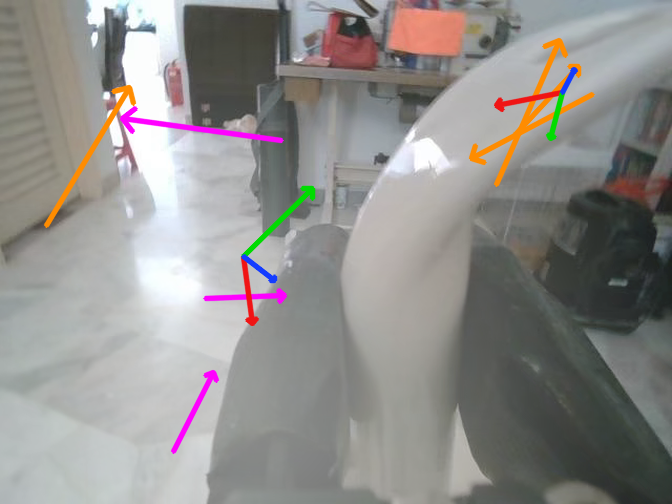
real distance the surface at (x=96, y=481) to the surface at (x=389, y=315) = 102.9 centimetres.
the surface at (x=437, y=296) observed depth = 6.3 centimetres.
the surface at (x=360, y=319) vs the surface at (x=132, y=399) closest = The surface at (x=360, y=319).
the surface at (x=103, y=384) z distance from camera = 105.0 centimetres.
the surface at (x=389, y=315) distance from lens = 6.4 centimetres.
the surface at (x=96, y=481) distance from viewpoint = 84.4 centimetres.
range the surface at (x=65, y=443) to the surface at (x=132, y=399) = 15.0 centimetres.
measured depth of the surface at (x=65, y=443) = 90.7 centimetres.
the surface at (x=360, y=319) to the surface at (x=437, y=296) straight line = 1.2 centimetres.
